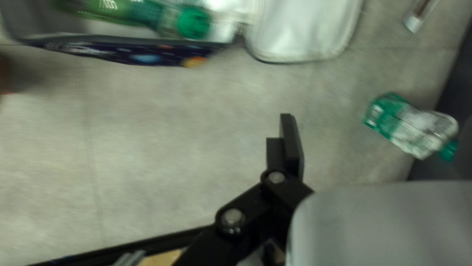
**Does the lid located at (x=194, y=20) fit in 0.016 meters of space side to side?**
No

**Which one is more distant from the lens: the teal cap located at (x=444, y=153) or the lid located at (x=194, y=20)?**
That would be the teal cap.

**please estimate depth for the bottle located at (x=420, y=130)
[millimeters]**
439 millimeters.

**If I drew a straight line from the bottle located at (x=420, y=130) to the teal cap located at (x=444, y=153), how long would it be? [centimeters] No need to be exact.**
Best guess: 5 centimeters.

